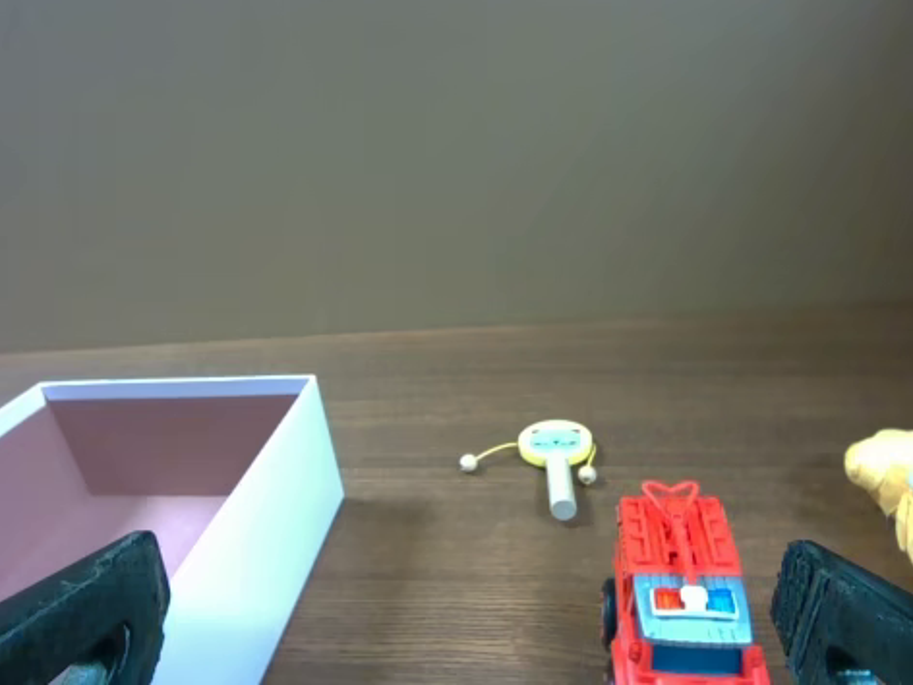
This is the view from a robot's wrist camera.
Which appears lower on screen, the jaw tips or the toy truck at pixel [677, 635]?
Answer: The toy truck at pixel [677, 635]
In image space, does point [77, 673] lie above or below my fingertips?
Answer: Below
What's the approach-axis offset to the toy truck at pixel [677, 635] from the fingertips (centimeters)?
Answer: About 8.3cm
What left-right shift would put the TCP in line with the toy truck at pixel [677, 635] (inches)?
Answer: Right 2.7in
